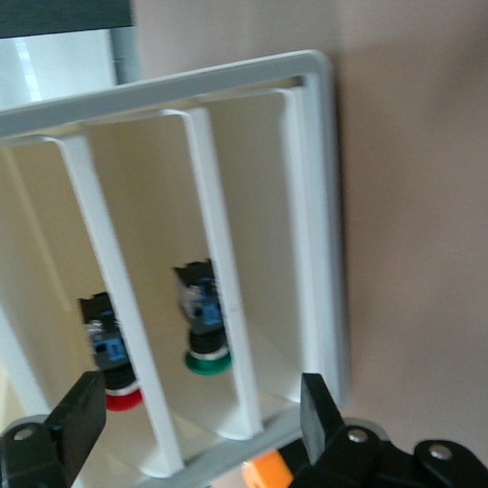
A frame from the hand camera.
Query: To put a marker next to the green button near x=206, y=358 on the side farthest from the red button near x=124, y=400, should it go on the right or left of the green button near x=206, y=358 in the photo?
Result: right
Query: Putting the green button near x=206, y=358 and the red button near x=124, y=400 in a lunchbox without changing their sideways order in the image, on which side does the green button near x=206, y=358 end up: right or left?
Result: right
